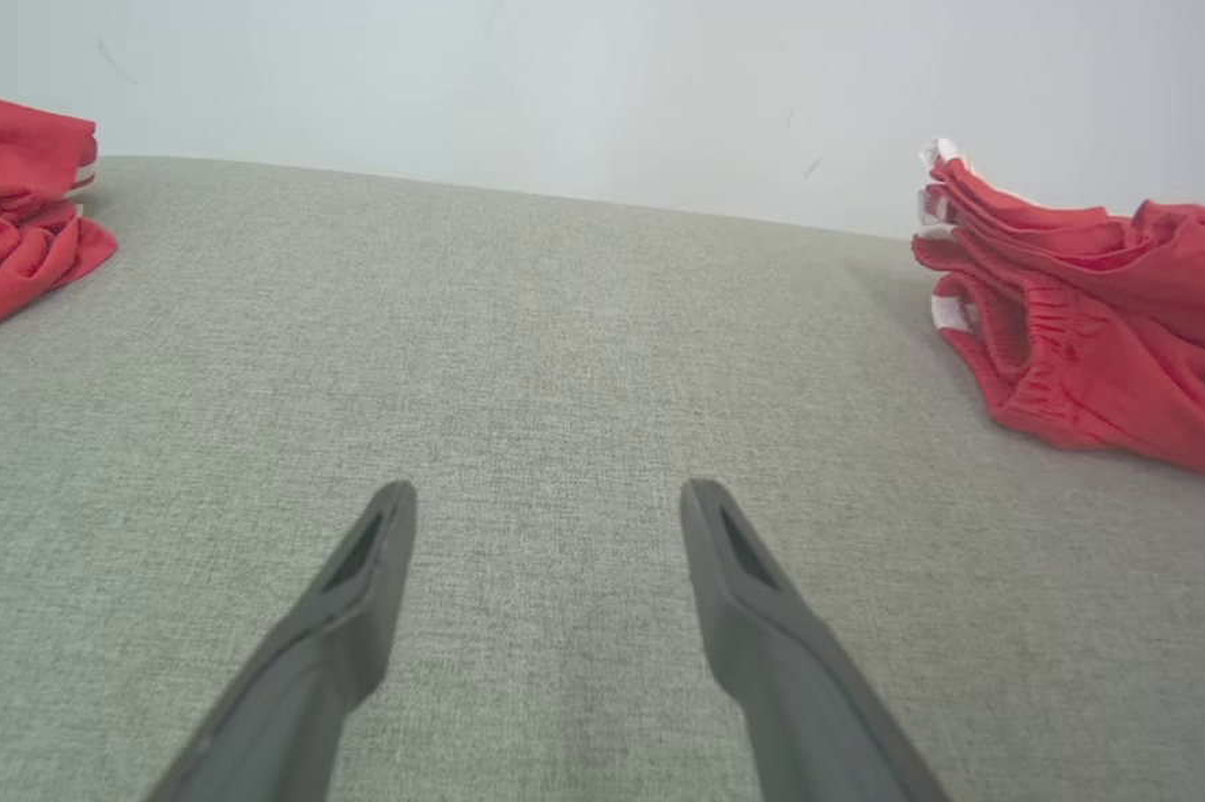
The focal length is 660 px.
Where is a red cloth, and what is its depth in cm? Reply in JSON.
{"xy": [1177, 333], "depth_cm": 22.7}
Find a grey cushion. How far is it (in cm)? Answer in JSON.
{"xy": [4, 544], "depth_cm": 17.1}
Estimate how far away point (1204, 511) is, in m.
0.226
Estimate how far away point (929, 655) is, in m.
0.176
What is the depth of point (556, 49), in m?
0.511
